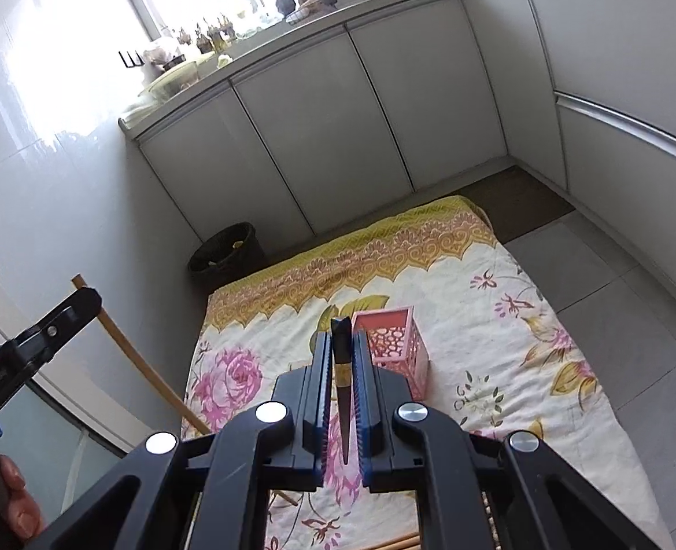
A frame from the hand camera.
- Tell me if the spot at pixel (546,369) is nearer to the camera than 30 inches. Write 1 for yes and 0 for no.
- 1
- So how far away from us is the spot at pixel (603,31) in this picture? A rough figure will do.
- About 41 centimeters.
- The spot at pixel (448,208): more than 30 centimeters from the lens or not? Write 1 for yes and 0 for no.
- 1
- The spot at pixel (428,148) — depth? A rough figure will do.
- 117 centimeters, roughly.
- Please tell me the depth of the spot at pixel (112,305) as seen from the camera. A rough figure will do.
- Approximately 74 centimeters.
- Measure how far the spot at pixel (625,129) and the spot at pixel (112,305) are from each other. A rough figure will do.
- Around 122 centimeters.
